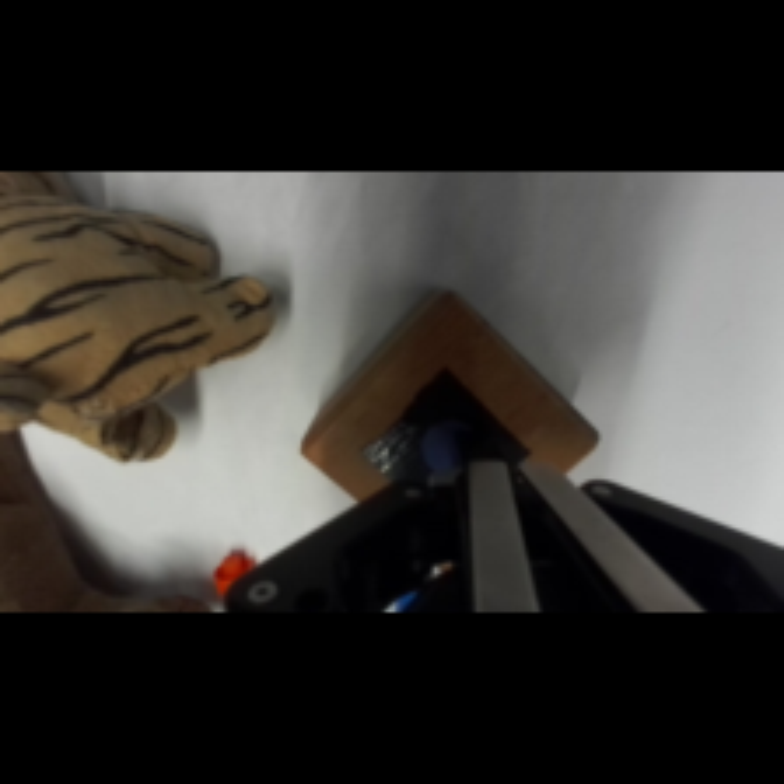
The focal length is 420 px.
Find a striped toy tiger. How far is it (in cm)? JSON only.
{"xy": [103, 313], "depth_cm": 12.7}
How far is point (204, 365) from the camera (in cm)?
14.8
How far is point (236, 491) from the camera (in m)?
0.216
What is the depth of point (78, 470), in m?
0.214
